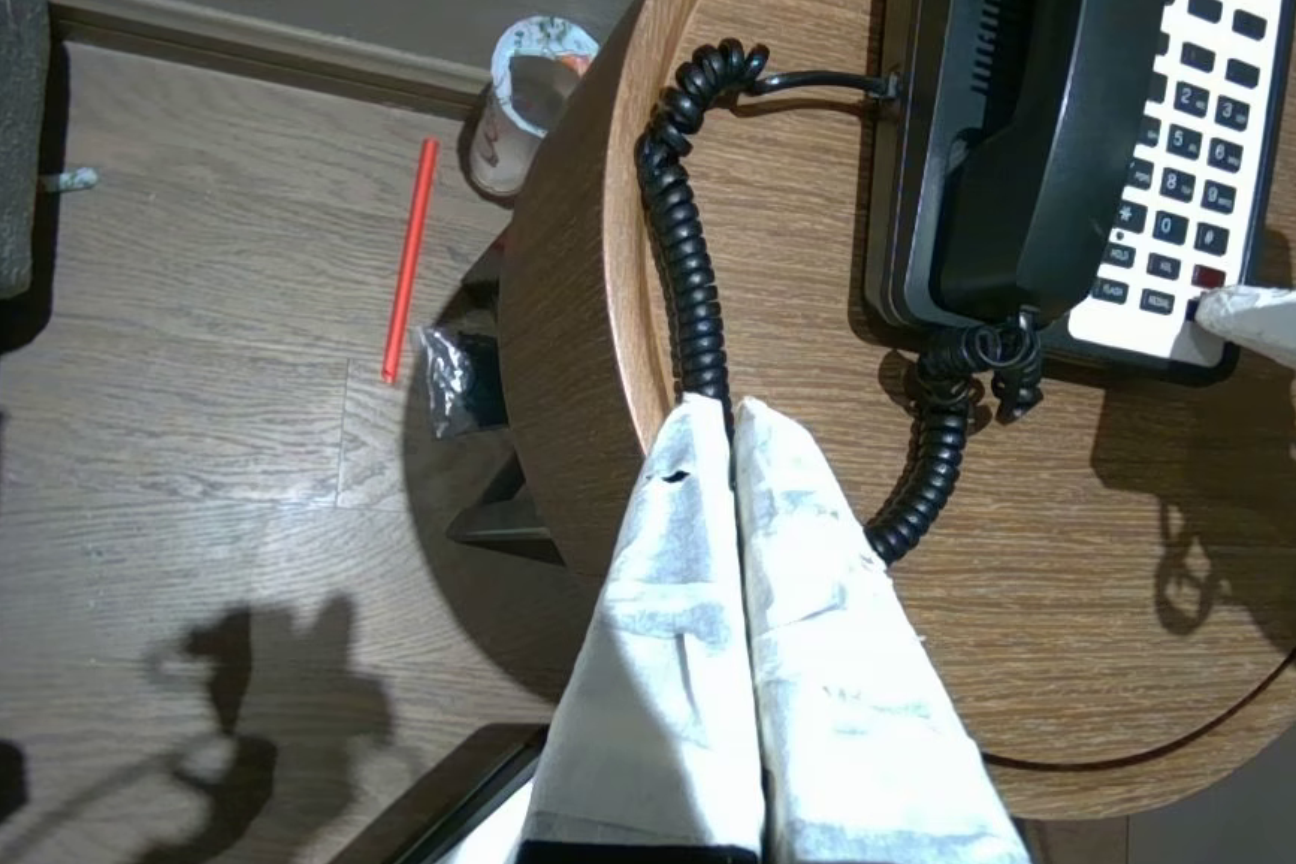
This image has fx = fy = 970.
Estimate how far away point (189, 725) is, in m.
0.82
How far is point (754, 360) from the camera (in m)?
0.34
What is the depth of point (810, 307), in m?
0.35
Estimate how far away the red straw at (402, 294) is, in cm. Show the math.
Physical size ≈ 23.8 cm
Endpoints: (387, 383), (431, 137)
Size in pixels = √((431 − 387)² + (383 − 137)²) = 250 px
Depth = focal length × physical size / size in pixels = 970 × 23.8 / 250 = 92.3 cm
